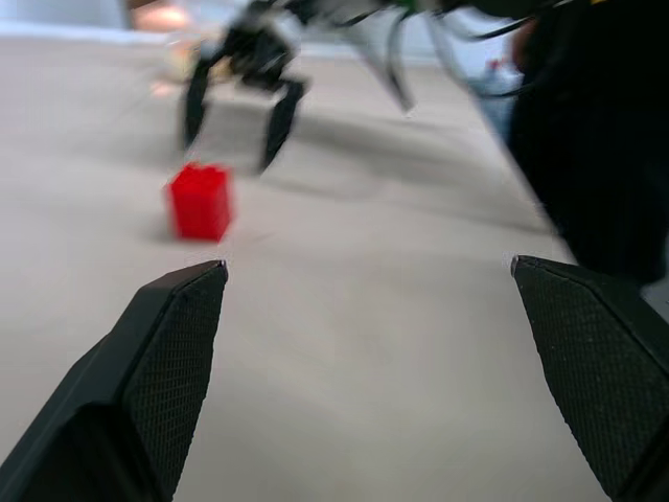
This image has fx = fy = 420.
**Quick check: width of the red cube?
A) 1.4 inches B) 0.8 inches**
A

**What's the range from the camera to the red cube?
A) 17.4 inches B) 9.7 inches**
B

